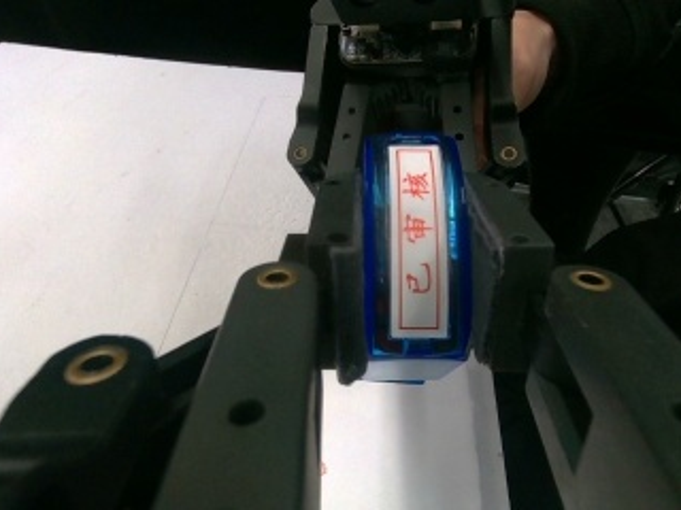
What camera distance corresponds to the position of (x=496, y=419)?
253 mm

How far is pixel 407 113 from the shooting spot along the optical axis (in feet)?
0.579

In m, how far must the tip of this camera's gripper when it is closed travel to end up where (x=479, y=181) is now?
0.026

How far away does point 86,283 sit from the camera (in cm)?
31.4

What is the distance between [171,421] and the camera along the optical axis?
70mm

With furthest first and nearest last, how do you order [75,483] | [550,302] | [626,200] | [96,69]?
[626,200] > [96,69] > [550,302] > [75,483]

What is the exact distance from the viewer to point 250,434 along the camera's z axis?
0.053 meters

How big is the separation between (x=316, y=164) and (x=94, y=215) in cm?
25.7

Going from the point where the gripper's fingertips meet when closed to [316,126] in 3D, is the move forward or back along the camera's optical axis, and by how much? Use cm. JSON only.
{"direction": "forward", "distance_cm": 5.9}

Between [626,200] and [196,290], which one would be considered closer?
[196,290]

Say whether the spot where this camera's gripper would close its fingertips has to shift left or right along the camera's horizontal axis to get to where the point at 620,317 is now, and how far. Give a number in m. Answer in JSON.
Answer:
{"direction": "right", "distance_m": 0.029}

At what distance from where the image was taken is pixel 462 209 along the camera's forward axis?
0.110 m

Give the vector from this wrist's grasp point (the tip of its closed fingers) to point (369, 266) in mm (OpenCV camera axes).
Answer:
(-6, 7, 0)

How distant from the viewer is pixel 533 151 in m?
0.387

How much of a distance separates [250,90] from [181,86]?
6.9cm

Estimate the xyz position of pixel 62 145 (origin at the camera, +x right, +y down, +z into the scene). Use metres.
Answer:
(-0.237, -0.094, 0.413)

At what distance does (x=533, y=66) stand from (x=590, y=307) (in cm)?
18.6

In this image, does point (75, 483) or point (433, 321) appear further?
point (433, 321)

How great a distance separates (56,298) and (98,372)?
282 millimetres

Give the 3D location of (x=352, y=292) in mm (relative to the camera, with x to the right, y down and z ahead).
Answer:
(2, 7, 91)

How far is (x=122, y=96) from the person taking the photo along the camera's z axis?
0.468 m

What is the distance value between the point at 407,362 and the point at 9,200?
37.3cm

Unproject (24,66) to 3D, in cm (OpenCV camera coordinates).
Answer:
(-32.5, -19.5, 50.1)

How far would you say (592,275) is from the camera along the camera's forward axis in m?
0.078

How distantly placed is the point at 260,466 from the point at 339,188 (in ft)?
0.243

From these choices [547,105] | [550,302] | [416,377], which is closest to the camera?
[550,302]

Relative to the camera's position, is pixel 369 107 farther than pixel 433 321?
Yes
